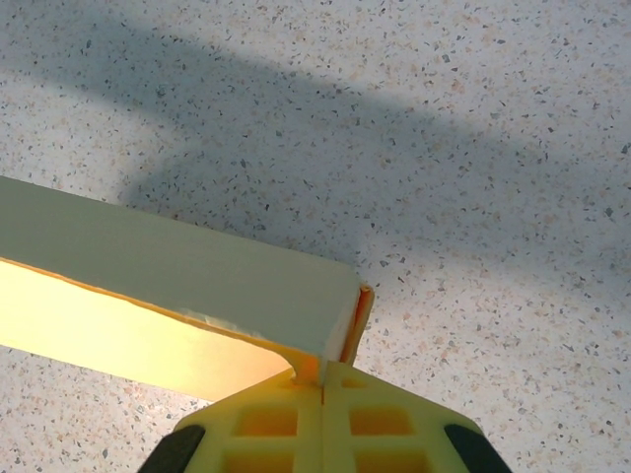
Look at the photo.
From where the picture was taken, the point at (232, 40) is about 22.8 centimeters away.
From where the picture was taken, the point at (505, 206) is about 19.4 centimeters away.
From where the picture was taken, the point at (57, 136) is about 24.8 centimeters away.
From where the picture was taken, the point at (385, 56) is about 21.0 centimeters away.
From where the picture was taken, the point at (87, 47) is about 24.7 centimeters away.
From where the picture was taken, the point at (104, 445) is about 23.0 centimeters away.
